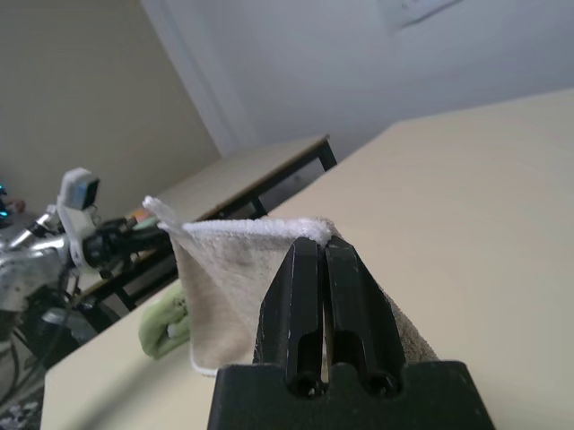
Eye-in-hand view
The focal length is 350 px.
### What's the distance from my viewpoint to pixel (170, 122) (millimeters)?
2581 mm

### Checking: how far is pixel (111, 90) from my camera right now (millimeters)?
2329 mm

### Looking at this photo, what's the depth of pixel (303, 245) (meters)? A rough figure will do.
0.11 m

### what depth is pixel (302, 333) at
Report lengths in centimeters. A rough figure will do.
8 cm

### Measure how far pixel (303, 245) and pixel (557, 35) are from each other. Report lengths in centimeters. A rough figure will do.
126 cm

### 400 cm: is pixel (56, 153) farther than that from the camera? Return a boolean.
False

